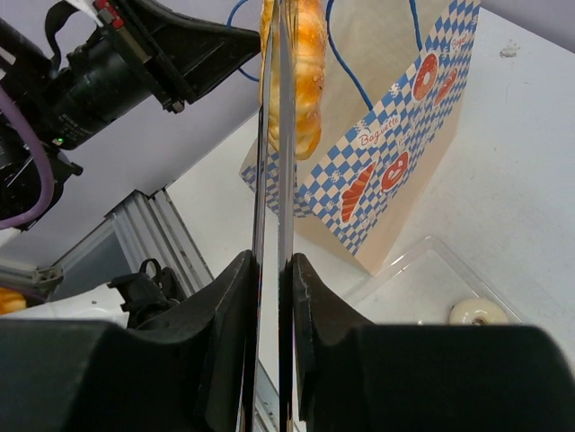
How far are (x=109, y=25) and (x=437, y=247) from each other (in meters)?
0.482

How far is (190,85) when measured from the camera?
12.06 inches

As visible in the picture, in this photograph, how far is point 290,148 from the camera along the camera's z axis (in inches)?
5.48

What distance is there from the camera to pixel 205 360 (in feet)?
0.191

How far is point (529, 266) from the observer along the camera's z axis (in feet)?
1.556

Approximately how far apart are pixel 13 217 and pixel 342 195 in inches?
11.90

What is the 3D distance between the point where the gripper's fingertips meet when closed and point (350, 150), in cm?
21.6

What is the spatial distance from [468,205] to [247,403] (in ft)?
1.688

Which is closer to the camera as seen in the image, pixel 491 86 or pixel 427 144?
pixel 427 144

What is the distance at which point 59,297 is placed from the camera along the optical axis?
2.498ft

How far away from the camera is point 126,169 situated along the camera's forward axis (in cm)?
72.8

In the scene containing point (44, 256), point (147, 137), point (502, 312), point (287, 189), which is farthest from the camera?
point (44, 256)

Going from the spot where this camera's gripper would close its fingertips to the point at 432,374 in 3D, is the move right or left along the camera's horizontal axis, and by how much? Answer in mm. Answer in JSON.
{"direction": "right", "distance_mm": 19}

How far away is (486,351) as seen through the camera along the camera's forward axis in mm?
32

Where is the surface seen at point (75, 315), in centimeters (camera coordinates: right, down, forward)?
(-28.1, 12.4, 46.1)

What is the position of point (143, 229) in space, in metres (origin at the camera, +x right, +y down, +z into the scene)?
(-0.308, 0.019, 0.747)

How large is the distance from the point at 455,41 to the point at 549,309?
0.353 meters

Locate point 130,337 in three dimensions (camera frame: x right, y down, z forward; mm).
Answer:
(-18, 13, 39)

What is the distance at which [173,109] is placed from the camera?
0.304 m

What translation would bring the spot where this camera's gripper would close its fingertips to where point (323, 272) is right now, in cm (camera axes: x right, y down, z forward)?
(6.5, 6.6, 42.4)

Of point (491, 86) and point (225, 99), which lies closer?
point (491, 86)

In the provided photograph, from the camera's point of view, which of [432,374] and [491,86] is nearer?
[432,374]

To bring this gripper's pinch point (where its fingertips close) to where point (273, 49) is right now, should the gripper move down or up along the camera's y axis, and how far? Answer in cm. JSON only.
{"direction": "up", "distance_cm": 9.1}

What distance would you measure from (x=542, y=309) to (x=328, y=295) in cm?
48.9

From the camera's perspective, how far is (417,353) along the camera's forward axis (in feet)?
0.104

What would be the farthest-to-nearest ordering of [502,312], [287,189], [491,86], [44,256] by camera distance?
[44,256] → [491,86] → [502,312] → [287,189]

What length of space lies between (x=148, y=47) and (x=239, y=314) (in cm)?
25.8
